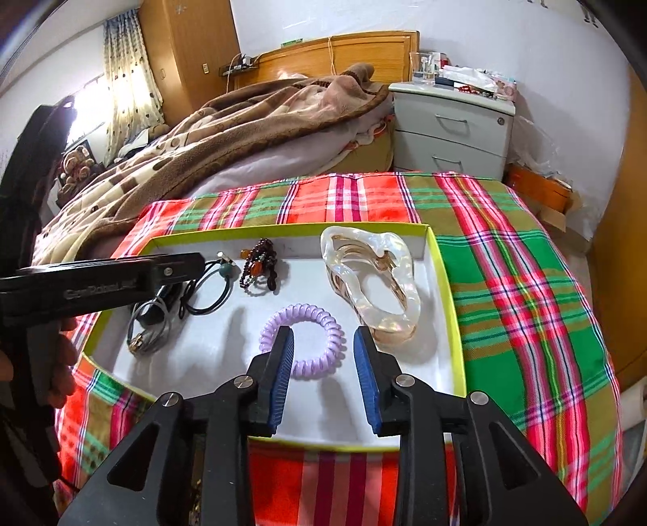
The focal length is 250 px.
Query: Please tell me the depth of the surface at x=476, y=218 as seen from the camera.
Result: About 21.5 cm
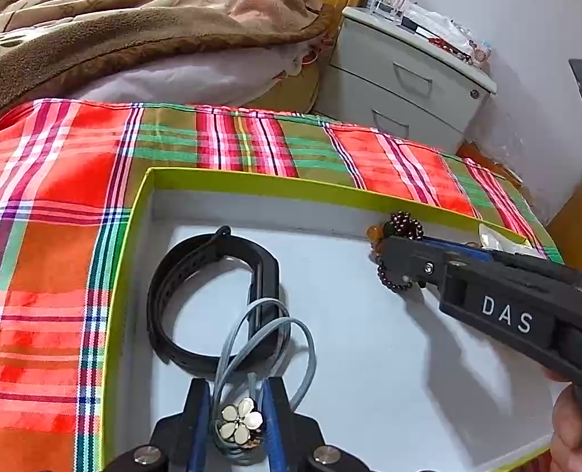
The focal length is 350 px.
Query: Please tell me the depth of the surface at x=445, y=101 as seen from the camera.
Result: About 74.4 cm
